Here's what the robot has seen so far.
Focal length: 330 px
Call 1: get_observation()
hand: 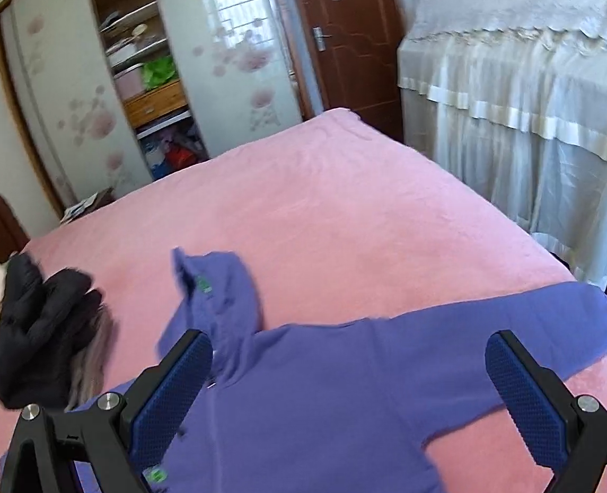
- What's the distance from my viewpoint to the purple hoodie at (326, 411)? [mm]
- 364 mm
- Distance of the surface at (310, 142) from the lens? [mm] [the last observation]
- 1201 mm
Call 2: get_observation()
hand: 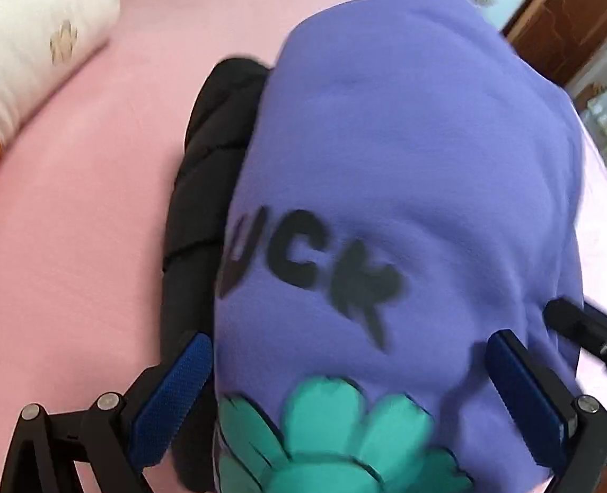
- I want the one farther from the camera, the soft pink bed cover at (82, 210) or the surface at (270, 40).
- the surface at (270, 40)
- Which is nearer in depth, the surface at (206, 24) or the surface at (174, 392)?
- the surface at (174, 392)
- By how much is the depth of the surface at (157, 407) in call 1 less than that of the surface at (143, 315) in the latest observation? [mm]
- 228 mm
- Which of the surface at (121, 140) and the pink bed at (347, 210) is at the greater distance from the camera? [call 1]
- the surface at (121, 140)
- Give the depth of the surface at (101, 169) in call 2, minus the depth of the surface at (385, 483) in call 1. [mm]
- 91 mm
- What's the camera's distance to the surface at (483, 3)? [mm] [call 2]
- 1239 mm
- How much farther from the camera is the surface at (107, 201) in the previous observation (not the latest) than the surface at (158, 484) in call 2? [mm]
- 1725 mm
